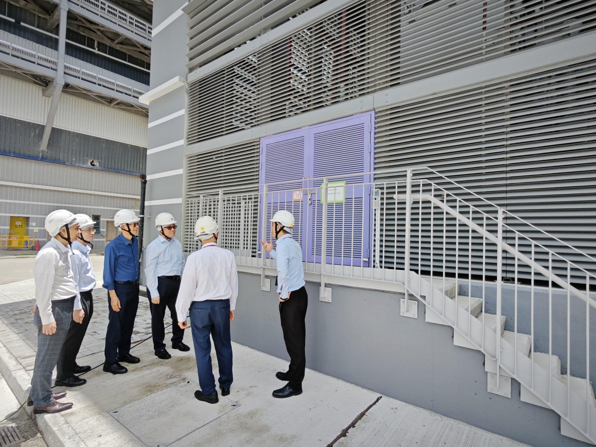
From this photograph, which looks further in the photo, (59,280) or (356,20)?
(356,20)

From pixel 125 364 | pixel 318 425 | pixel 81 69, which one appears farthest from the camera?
pixel 81 69

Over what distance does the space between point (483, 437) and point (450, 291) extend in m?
1.38

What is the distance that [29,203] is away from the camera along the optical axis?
21.5 m

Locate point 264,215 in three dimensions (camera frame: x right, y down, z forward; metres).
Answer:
(-0.54, -0.12, 5.23)

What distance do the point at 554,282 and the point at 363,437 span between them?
2.62m

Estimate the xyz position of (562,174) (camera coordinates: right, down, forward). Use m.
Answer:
(3.04, -0.57, 3.73)

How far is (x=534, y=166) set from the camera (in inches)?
149

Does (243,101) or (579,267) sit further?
(243,101)

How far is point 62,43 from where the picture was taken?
18.2 meters

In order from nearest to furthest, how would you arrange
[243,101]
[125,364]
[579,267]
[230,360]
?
[579,267] < [230,360] < [125,364] < [243,101]

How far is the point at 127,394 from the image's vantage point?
371 centimetres

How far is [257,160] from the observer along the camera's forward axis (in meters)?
7.04

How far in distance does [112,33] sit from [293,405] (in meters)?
25.8

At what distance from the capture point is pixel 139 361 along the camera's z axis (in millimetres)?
4629

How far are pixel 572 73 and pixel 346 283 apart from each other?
3515 millimetres

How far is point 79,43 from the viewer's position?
68.9 ft

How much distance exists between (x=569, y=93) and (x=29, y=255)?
2494 cm

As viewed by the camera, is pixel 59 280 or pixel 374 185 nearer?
pixel 59 280

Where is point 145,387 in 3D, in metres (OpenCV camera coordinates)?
(-1.83, 1.97, 3.89)

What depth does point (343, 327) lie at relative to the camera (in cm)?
407

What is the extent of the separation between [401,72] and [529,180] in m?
2.53

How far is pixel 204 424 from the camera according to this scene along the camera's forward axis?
10.2 feet
